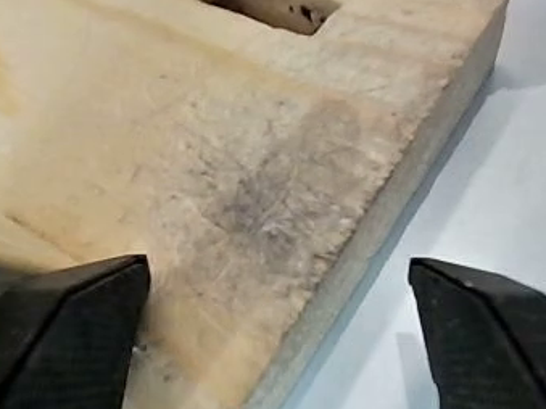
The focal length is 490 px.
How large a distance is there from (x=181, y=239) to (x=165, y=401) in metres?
0.034

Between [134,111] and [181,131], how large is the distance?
1.6cm

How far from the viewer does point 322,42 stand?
0.131 m

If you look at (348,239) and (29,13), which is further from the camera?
(29,13)

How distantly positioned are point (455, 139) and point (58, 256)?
10.7cm

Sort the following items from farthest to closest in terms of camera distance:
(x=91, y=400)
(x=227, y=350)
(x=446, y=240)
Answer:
(x=446, y=240) > (x=227, y=350) > (x=91, y=400)

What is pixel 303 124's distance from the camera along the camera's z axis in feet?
0.386

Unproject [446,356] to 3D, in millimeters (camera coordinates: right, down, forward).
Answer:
(29, 26, 80)

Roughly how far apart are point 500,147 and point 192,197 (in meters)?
0.085

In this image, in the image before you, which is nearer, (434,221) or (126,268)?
(126,268)

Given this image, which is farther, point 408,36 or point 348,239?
point 408,36

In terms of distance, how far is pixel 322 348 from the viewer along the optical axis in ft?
0.372

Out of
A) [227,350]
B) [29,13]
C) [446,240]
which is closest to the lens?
[227,350]

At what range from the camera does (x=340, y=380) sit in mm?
109

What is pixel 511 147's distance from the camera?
134 millimetres

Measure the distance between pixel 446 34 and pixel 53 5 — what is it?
0.120 m

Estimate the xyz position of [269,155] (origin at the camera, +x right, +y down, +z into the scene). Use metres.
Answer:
(-0.001, -0.011, 0.115)

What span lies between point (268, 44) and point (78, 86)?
0.054 metres

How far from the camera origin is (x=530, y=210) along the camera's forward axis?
0.407 feet

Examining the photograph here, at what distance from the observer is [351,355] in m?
0.112

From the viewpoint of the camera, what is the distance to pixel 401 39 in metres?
0.128

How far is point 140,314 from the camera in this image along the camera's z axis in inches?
3.91

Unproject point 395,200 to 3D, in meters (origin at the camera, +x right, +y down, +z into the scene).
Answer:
(0.029, -0.001, 0.117)
